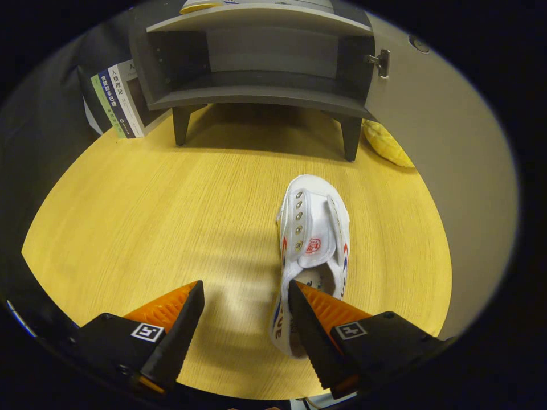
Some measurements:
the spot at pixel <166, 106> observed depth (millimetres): 214
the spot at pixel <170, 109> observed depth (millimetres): 389
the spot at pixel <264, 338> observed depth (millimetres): 150
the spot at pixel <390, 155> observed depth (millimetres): 332
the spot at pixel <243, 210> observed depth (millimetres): 240
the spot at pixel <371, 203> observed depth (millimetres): 273
